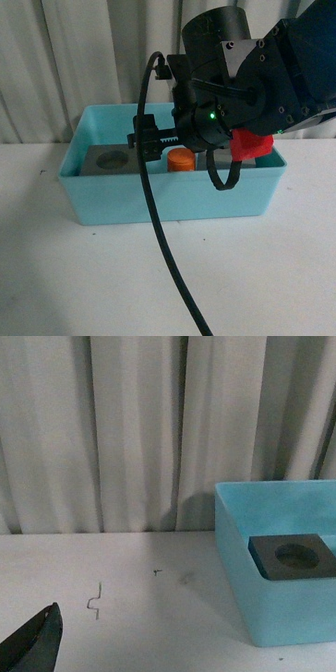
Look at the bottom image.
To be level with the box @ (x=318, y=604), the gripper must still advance 20.9cm.
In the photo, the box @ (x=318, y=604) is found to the right of the gripper.
